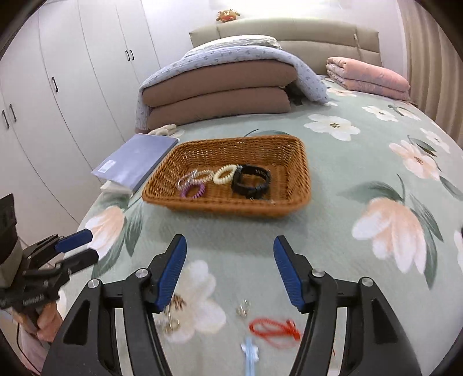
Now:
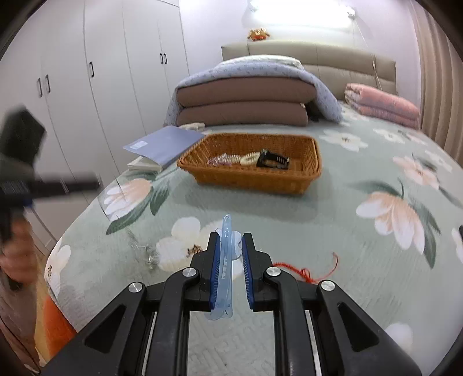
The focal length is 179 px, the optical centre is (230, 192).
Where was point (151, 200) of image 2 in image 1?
[126, 237]
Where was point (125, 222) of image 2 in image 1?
[105, 265]
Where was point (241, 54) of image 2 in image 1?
[211, 38]
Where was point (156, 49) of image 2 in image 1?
[120, 47]
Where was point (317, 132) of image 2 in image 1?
[302, 120]
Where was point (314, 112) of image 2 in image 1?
[296, 93]
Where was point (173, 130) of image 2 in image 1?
[142, 140]
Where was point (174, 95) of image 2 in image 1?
[140, 97]
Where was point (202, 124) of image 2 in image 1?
[174, 125]
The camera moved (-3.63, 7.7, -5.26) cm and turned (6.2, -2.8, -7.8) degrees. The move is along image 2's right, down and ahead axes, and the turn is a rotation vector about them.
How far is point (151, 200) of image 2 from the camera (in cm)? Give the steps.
Match in image 1: (126, 237)
Lens distortion: too large to triangulate
Depth by eye ~ 36.0 cm
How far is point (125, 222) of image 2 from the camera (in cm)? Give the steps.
Match in image 1: (105, 265)
Lens distortion: too large to triangulate
Depth by eye ~ 31.5 cm
